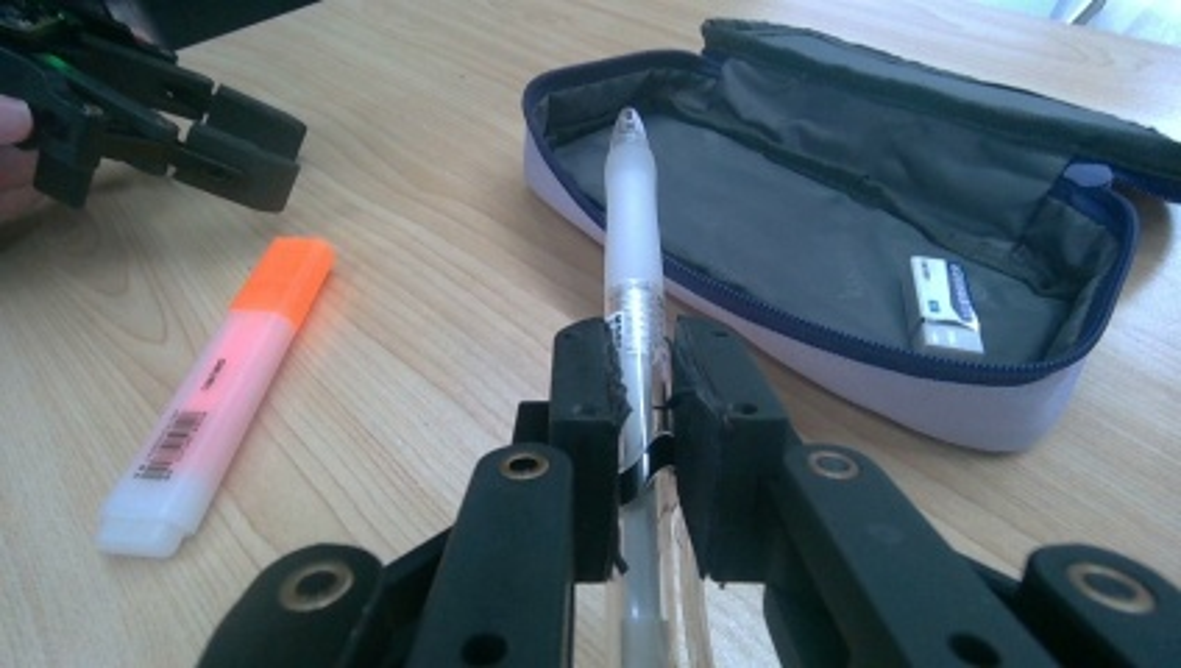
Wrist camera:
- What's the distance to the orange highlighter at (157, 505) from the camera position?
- 16.3 cm
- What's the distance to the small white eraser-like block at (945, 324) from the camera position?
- 19.1 cm
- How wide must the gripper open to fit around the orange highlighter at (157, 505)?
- 2.3 cm
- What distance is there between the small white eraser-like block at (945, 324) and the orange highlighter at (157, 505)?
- 23.8 cm
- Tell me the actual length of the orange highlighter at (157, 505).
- 12.0 cm
